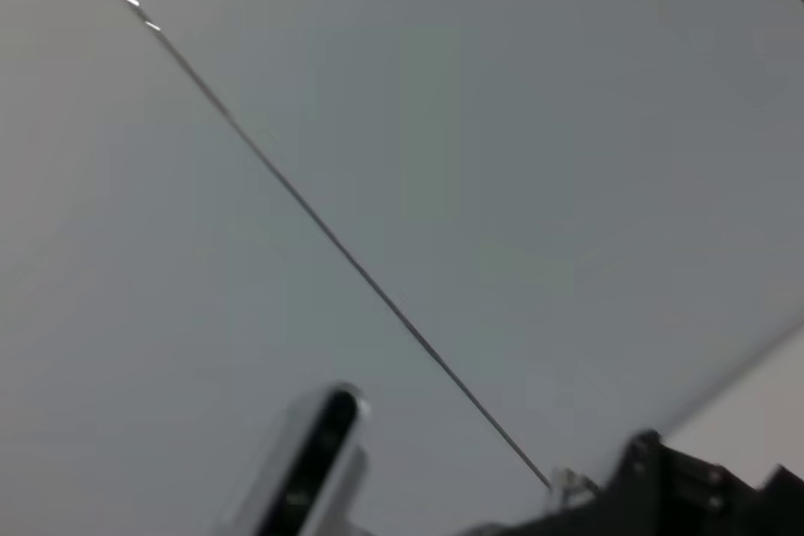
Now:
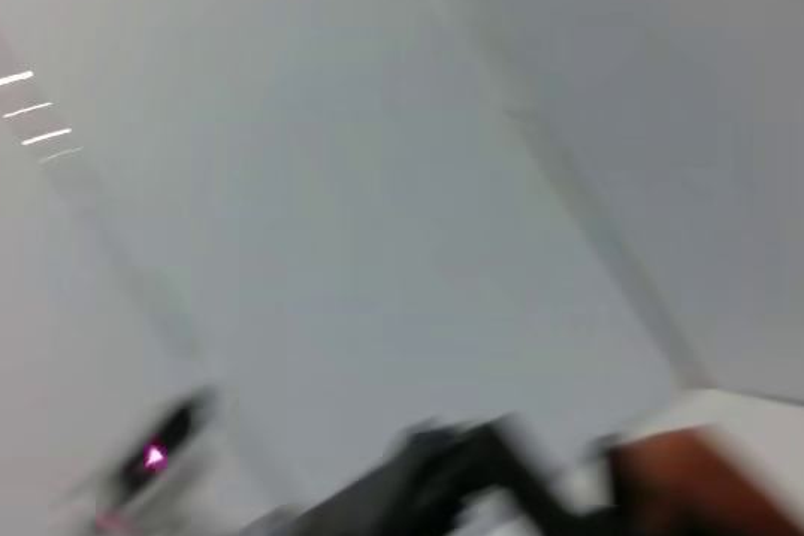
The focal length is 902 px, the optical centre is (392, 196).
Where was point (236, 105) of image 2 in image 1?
out of view
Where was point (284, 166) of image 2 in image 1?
[448, 8]
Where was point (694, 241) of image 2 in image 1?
out of view
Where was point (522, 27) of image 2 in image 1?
out of view
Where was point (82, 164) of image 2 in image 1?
[225, 49]
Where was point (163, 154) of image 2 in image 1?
[309, 20]
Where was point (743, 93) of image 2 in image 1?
out of view
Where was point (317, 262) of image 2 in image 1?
[504, 114]
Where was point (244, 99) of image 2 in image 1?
out of view
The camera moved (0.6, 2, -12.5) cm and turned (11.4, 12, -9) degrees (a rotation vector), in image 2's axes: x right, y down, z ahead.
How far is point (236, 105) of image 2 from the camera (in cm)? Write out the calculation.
In image 1: out of view, so can't triangulate
Depth ≈ 83.7 cm
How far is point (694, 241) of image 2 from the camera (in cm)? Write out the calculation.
In image 1: out of view, so can't triangulate
Depth ≈ 75.1 cm
